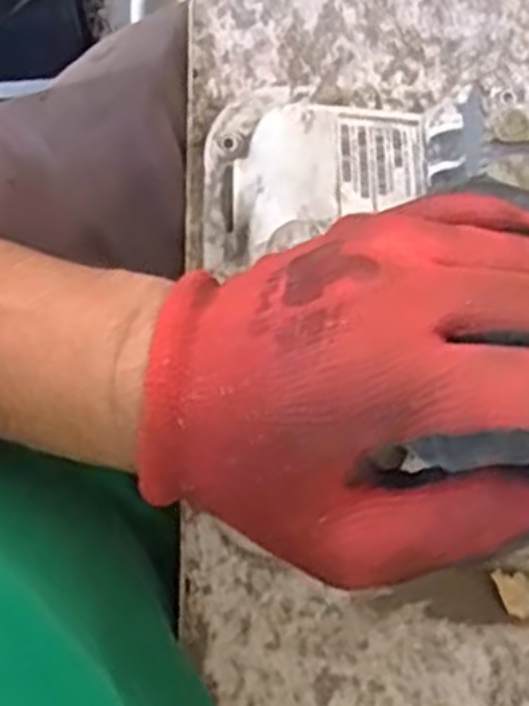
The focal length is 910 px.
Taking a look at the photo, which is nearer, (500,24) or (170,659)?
(170,659)

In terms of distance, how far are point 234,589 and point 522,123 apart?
0.635 feet

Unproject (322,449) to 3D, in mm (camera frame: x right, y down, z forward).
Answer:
(14, 22, 227)

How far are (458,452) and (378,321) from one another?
0.035m

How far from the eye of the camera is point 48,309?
0.270 metres

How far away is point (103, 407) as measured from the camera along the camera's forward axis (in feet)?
0.864

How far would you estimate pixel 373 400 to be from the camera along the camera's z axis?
0.708 ft

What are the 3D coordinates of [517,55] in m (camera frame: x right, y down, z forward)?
(0.109, -0.128, 0.376)

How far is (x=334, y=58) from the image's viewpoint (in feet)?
1.231

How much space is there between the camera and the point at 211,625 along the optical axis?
34.8 centimetres

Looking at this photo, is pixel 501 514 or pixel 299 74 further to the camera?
pixel 299 74

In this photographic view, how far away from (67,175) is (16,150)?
1.04 inches

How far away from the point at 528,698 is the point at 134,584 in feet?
0.474

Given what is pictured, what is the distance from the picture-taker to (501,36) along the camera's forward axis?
37.7 centimetres

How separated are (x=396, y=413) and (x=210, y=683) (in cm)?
17.1

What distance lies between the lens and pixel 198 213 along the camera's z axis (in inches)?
14.38

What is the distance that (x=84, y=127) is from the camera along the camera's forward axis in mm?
380

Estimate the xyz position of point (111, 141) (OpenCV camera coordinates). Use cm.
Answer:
(-6.4, -8.9, 37.6)

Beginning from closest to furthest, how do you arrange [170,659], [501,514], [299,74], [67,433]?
[501,514], [67,433], [170,659], [299,74]

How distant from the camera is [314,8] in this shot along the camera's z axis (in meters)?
0.378

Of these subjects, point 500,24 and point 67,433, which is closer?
point 67,433

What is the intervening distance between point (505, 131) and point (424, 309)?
9.2cm

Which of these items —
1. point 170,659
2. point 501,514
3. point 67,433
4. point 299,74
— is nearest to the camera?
point 501,514
